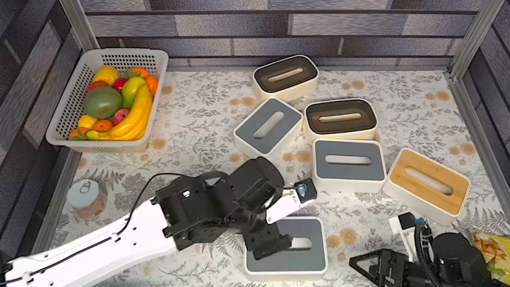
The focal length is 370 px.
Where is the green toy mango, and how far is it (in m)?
(103, 102), 1.030 m
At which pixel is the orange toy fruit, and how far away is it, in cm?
(152, 82), 111.2 cm
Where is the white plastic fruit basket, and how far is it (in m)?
(108, 101), 1.041 m
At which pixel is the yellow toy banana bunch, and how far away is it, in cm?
(132, 128), 97.6 cm
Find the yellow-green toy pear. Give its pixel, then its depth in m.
(131, 85), 1.076 m
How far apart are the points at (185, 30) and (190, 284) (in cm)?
72.3
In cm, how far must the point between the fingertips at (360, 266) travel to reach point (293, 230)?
15.9
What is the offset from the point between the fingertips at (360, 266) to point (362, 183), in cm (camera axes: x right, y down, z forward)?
5.1, -13.1, 16.8
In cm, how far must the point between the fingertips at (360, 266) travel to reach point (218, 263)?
31.5
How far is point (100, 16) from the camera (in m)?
1.12
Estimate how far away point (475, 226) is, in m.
0.90
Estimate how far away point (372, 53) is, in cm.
124.5
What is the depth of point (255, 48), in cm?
122.2
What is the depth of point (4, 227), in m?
0.80
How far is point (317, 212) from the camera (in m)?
0.92
